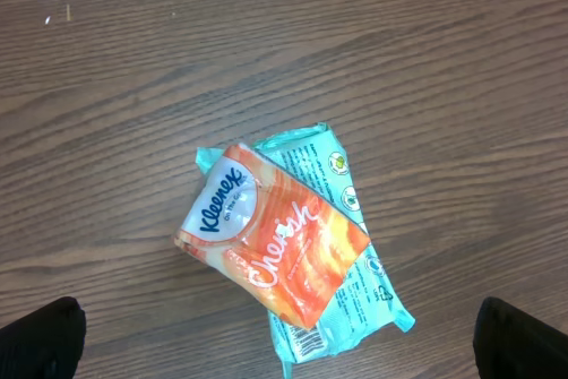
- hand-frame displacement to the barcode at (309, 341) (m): 0.019 to the right / 0.079 down / 0.063 forward
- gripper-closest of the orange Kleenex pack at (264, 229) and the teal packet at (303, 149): orange Kleenex pack
